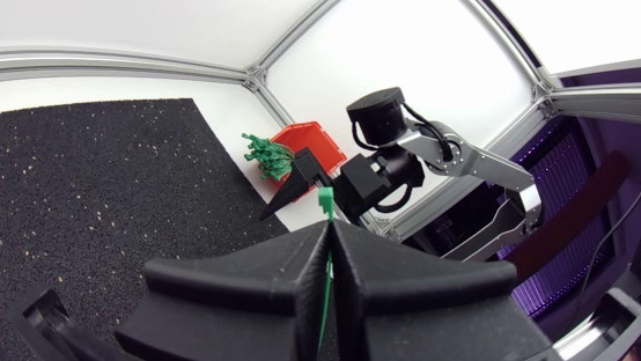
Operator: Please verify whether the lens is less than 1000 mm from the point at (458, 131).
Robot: Yes
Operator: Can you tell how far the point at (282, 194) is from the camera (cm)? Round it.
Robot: 32
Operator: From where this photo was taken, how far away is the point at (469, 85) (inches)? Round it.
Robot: 27
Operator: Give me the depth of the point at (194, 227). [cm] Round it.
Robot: 35
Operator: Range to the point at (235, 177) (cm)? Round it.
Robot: 50
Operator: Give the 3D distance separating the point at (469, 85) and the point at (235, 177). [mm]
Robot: 719
